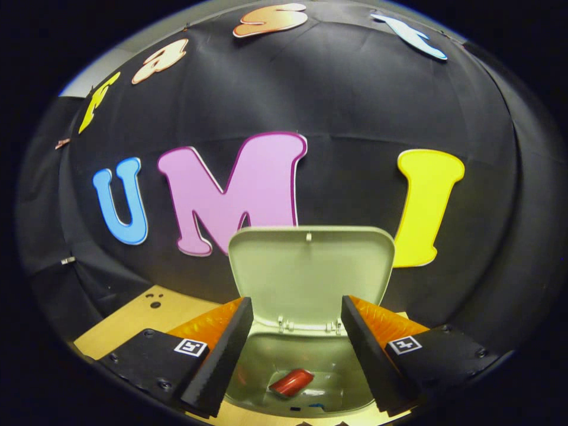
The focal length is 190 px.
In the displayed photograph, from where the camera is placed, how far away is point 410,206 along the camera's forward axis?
30.7cm

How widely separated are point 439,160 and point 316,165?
245 millimetres

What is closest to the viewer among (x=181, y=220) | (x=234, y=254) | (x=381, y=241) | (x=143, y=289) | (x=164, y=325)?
(x=381, y=241)

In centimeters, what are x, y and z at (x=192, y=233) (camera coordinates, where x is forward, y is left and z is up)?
(43.1, 22.8, -5.5)

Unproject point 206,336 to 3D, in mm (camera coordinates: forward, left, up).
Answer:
(76, 44, -76)

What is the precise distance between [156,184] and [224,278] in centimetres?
34.8

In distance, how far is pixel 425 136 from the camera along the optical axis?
25.4cm

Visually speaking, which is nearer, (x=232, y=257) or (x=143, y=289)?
(x=232, y=257)

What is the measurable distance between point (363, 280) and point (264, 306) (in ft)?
0.47

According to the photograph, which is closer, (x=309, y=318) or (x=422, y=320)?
(x=309, y=318)

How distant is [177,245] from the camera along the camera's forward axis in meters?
0.46

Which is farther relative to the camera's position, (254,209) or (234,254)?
(254,209)

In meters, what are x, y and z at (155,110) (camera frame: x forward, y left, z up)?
(0.324, 0.327, 0.295)

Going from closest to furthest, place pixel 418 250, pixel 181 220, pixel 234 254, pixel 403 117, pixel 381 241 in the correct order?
pixel 381 241 → pixel 234 254 → pixel 403 117 → pixel 418 250 → pixel 181 220

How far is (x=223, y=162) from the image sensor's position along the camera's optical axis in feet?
1.15

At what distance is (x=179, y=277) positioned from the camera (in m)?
0.57

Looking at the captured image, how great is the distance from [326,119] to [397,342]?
1.135 feet

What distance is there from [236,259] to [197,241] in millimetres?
276

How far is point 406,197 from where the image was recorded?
304 mm

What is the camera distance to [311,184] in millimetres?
337

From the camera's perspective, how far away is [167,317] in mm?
535

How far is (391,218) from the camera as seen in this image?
12.96 inches

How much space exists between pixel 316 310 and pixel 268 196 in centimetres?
24.0
